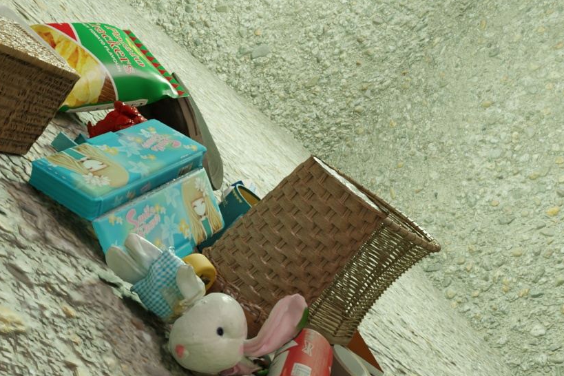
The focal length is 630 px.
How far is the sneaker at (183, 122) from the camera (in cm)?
103.3
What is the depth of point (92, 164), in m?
0.824
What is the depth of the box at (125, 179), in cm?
74.3
